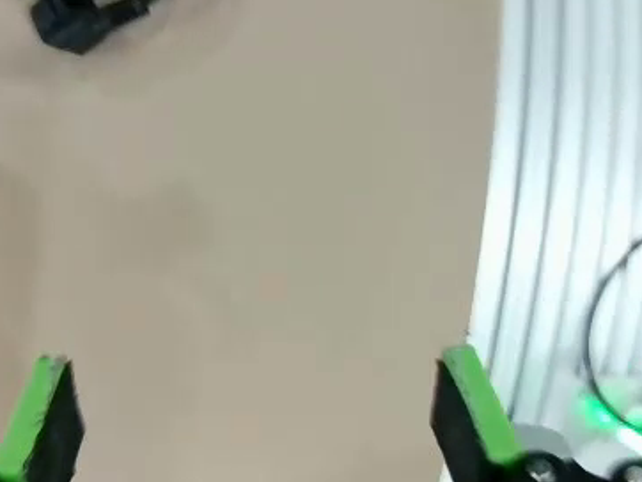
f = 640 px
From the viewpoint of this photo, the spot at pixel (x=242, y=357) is 37.6 centimetres away.
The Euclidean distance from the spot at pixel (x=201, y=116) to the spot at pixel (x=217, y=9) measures 6.3 centimetres.
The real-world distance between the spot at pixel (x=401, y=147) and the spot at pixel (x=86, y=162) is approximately 18.4 centimetres.
